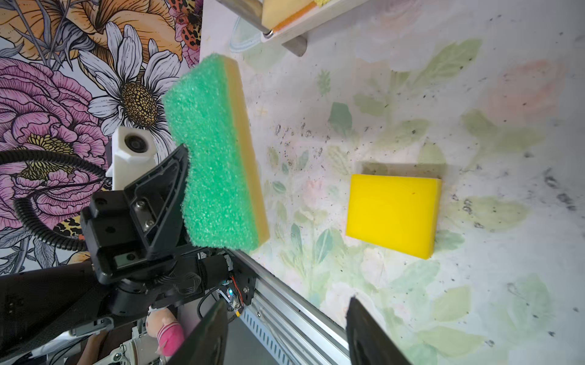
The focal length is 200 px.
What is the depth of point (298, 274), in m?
0.334
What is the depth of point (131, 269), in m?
0.163
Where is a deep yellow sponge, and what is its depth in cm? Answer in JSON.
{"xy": [393, 210], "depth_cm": 21.1}
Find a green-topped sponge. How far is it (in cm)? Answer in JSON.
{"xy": [224, 212], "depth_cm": 14.2}
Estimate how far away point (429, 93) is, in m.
0.208
